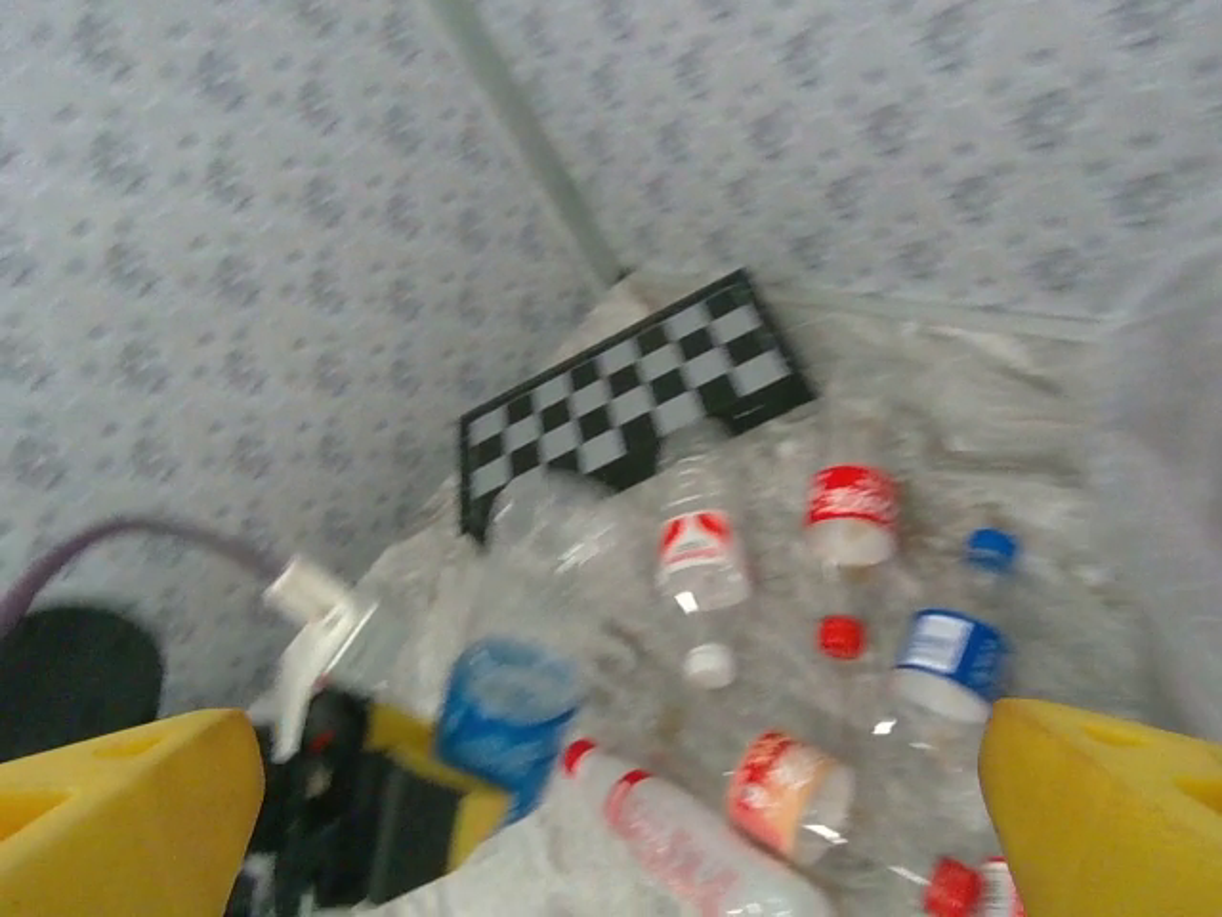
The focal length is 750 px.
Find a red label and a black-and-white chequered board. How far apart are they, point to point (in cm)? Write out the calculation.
Red label: pixel (846, 491), depth ~ 51.4 cm
Black-and-white chequered board: pixel (711, 354), depth ~ 70.7 cm
Offset in the image plane ~ 14.0 cm
Depth offset = 70.7 - 51.4 = 19.3 cm
Straight-line distance = sqrt(offset in the image plane**2 + depth offset**2) = sqrt(14.0**2 + 19.3**2) = 23.8 cm
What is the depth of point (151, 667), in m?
0.26
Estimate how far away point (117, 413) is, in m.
0.67
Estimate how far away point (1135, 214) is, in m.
0.52
